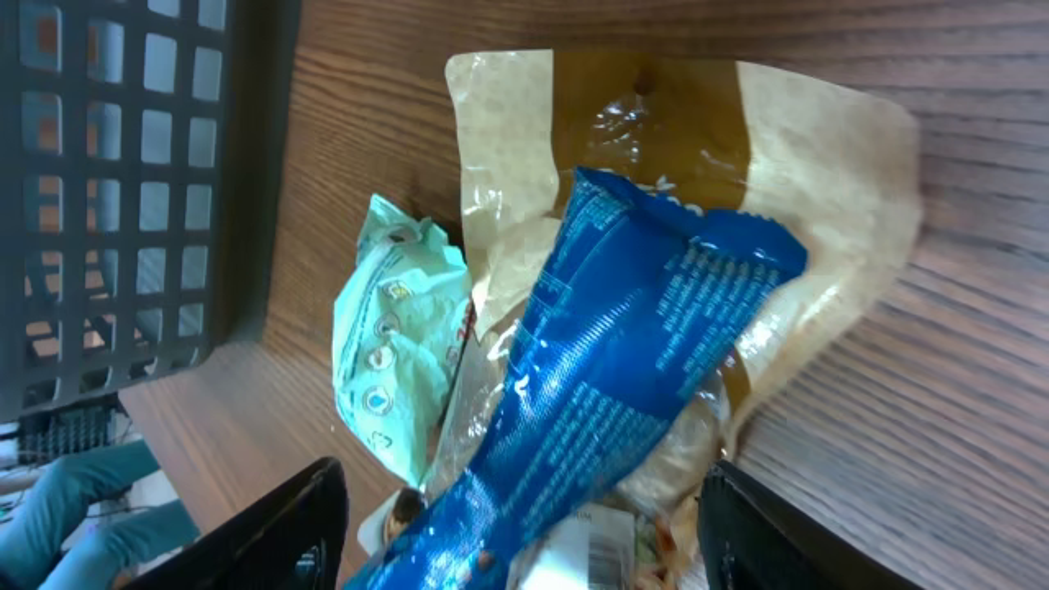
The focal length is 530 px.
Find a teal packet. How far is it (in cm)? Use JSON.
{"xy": [402, 304], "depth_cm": 22.0}
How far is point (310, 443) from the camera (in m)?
0.345
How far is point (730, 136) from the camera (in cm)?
14.9
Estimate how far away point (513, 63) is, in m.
0.183
